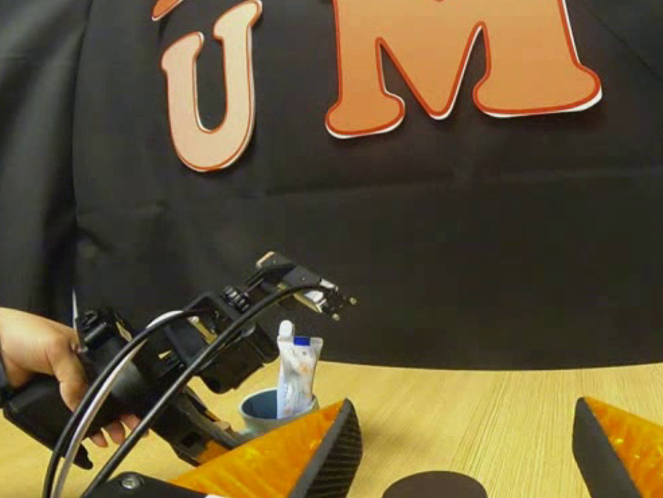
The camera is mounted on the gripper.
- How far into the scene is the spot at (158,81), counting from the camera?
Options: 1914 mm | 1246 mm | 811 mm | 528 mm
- 811 mm
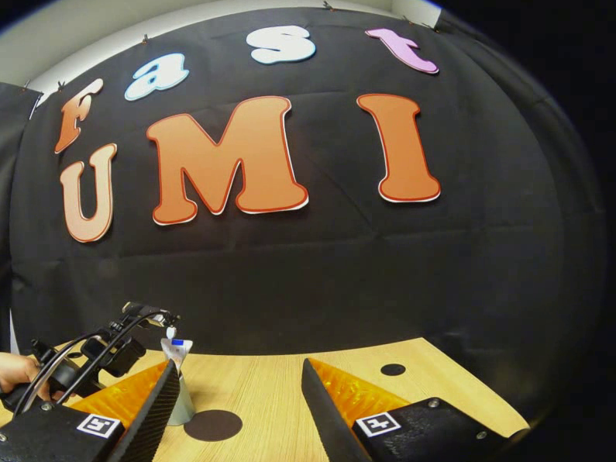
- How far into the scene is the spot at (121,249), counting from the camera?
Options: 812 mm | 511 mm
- 511 mm
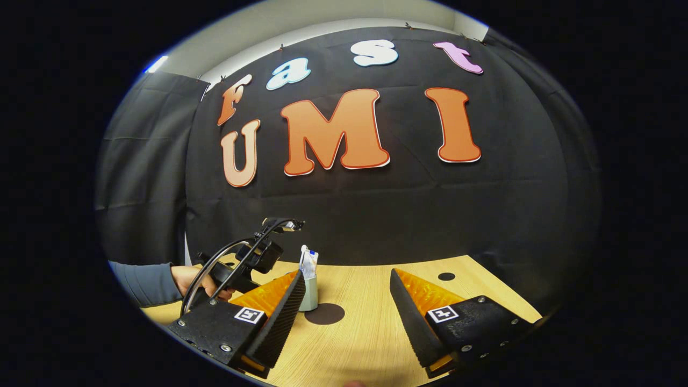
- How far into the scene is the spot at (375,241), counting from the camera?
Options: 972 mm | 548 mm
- 548 mm
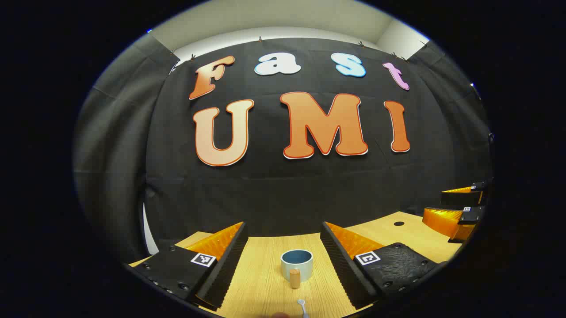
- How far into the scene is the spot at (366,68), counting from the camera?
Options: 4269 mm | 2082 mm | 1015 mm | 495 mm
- 495 mm
